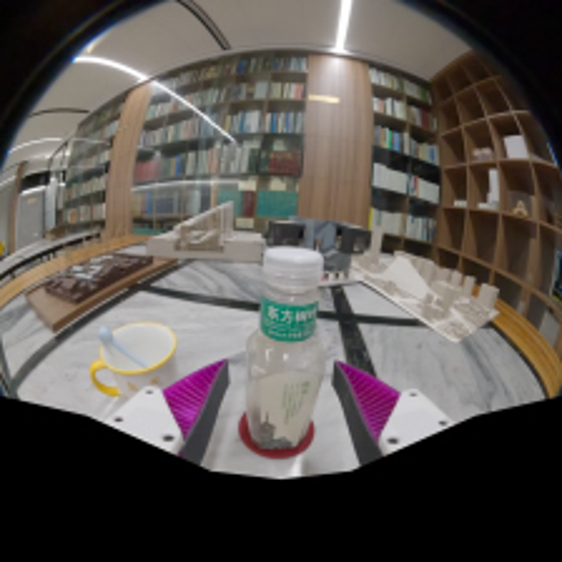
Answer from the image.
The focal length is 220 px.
Query: Taking depth into account, what's the distance between the spot at pixel column 116, row 219 and the spot at pixel column 181, row 370?
Result: It comes to 3.2 m.
Query: Could you work out the distance between the spot at pixel column 269, row 201 and the spot at pixel column 392, row 114?
Result: Approximately 1.9 m.
Query: From where this photo was taken, how far away is the spot at pixel column 116, row 219?
Result: Somewhere near 2.4 m.
Query: Between the spot at pixel column 269, row 201 and the spot at pixel column 382, row 362, which is nearer the lens?
Result: Looks like the spot at pixel column 382, row 362.
Query: Compute the norm of the vector from the spot at pixel column 382, row 362 to the spot at pixel column 186, row 242.
Result: 0.9 m
Query: How far back from the lens is the spot at pixel column 181, row 370?
Result: It's 0.3 m away.
Query: How far from the camera would you say the spot at pixel column 392, row 114 is?
Result: About 1.7 m from the camera.
Query: Of the spot at pixel column 116, row 196 and the spot at pixel column 186, row 242, which lies nearer to the camera?
Result: The spot at pixel column 186, row 242 is closer.
